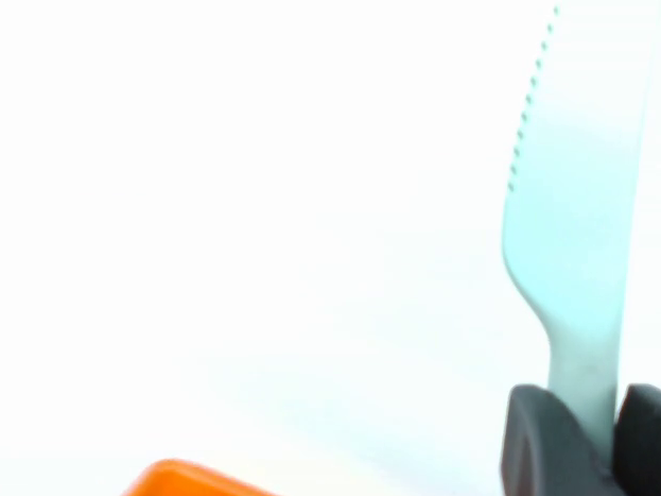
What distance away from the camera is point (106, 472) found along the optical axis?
38.5 centimetres

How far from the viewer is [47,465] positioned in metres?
0.397

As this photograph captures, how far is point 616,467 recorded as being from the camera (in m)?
0.114

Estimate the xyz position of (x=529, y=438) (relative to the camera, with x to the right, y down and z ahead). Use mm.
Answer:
(30, 28, 96)

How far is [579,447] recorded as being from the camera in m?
0.092

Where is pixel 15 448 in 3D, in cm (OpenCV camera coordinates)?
(-19.6, 12.5, 40.1)

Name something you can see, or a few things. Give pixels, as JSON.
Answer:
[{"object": "knife", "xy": [583, 237]}]

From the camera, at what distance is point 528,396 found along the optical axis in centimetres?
10.8

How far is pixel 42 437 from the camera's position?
395mm

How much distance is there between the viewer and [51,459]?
395mm

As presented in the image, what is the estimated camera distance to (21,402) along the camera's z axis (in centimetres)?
39.9
